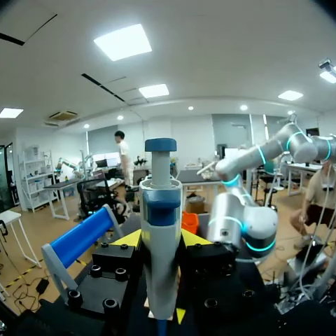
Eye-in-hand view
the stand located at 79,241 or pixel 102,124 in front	the stand located at 79,241
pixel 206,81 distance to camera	2.76 m
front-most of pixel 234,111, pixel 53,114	pixel 53,114
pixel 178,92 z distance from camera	3.41 m
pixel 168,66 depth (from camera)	2.08 m
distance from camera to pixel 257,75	2.14 m
